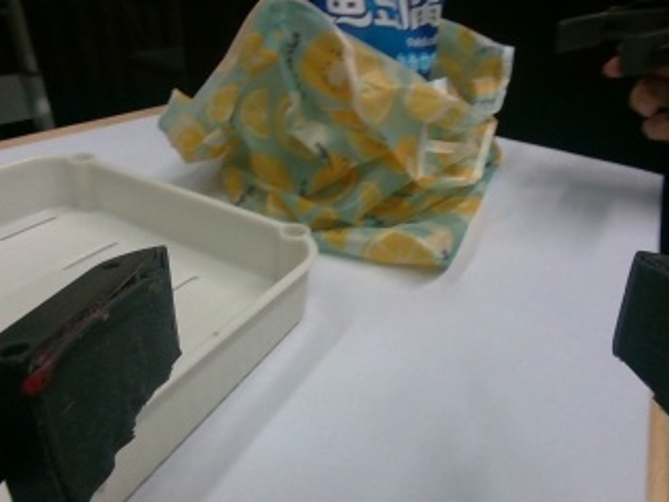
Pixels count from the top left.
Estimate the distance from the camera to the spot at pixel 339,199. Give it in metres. 0.29
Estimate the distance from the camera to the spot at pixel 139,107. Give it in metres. 2.45
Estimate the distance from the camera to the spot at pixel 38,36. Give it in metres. 1.98
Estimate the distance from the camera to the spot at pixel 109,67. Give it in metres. 2.24
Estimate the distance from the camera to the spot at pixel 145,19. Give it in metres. 2.15
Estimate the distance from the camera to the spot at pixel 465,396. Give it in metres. 0.20
